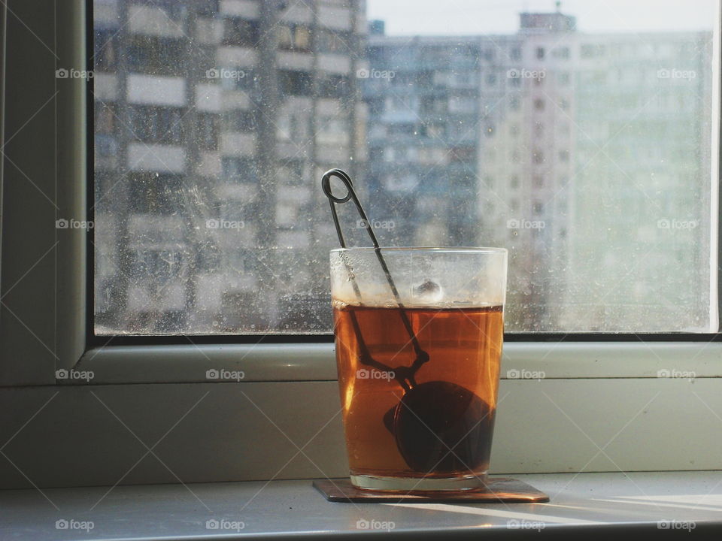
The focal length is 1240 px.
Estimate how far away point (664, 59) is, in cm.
67.3
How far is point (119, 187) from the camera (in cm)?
63.2
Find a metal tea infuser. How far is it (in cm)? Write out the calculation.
Position in the image: (423, 406)
Edges: (326, 173), (456, 469)
Apparent span = √((456 - 326)² + (469 - 173)²) = 323 px
Actual span ≈ 14.4 cm
Distance = focal length × actual span / apparent span = 1240 × 14.4 / 323 = 55.3 cm
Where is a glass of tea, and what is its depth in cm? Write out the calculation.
Position in the image: (419, 362)
Edges: (419, 249), (419, 491)
Apparent span = 491 - 249 = 242 px
Actual span ≈ 10.9 cm
Distance = focal length × actual span / apparent span = 1240 × 10.9 / 242 = 55.9 cm
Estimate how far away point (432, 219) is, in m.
0.651
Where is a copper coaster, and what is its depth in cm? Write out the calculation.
Position in the image: (476, 495)
Edges: (313, 484), (548, 497)
Apparent span = √((548 - 313)² + (497 - 484)²) = 235 px
Actual span ≈ 10.5 cm
Distance = focal length × actual span / apparent span = 1240 × 10.5 / 235 = 55.4 cm
